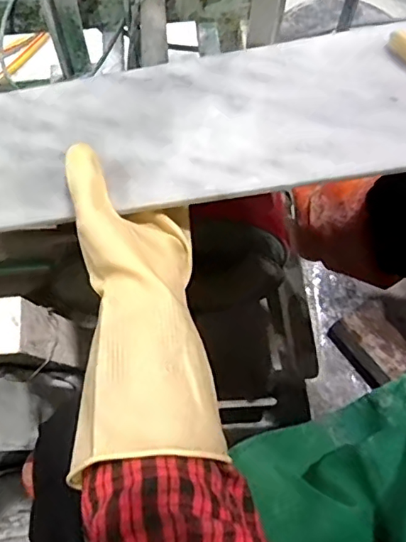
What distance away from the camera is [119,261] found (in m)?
0.365

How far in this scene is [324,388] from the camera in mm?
1146

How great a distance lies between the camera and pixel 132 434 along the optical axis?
1.004 ft

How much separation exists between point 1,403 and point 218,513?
0.380 meters

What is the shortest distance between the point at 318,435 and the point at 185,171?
0.873 ft

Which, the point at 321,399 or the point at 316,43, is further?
the point at 321,399

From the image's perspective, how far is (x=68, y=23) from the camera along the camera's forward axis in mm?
851

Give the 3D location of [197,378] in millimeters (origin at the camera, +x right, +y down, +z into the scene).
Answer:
(-4, 65, 340)

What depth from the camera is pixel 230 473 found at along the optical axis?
1.119 feet

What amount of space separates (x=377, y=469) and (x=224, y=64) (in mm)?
351

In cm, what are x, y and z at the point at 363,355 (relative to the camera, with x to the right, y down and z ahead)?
(32.1, 16.2, 111.2)

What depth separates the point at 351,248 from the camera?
2.139ft

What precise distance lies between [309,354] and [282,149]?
20.10 inches

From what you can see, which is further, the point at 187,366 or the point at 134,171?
the point at 134,171

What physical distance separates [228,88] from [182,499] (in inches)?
12.44

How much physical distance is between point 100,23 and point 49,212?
754mm

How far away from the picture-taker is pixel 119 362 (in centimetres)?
32.7

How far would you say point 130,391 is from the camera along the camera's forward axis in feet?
1.044

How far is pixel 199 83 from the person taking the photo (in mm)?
441

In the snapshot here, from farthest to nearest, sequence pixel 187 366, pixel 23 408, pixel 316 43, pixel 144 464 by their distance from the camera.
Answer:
pixel 23 408
pixel 316 43
pixel 187 366
pixel 144 464

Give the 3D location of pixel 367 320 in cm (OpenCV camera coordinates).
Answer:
(33.6, 9.3, 112.5)

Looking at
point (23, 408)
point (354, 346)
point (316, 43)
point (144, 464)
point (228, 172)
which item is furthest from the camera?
point (354, 346)
